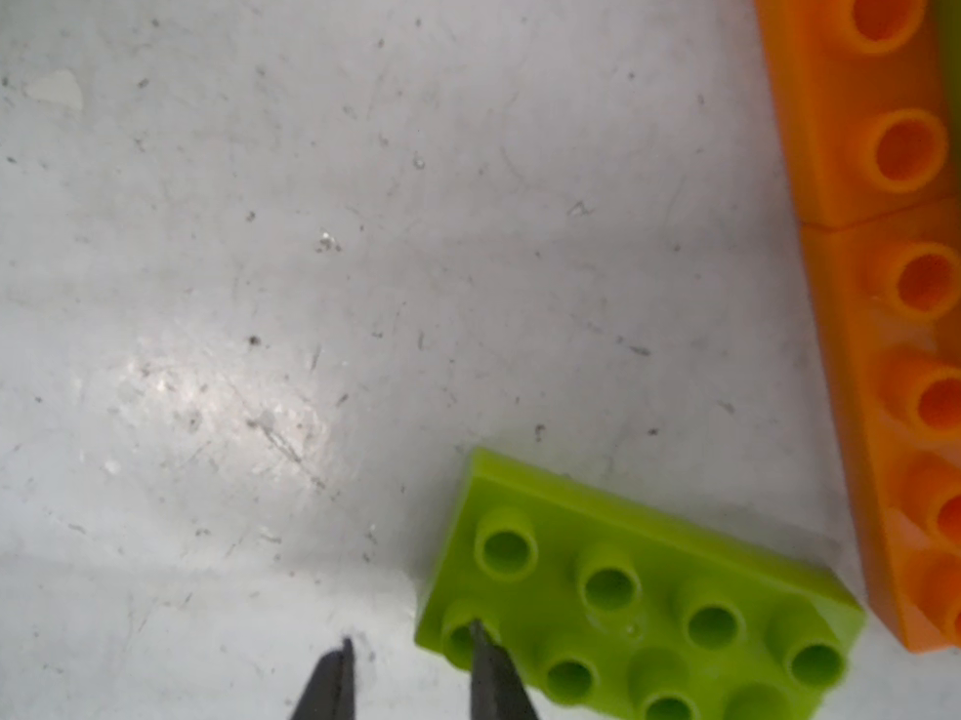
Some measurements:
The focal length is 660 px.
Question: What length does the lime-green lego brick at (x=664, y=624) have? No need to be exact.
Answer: about 6 cm

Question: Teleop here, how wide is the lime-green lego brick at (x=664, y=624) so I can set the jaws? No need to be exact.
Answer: about 3 cm

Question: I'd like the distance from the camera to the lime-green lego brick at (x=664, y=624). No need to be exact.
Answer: about 10 cm

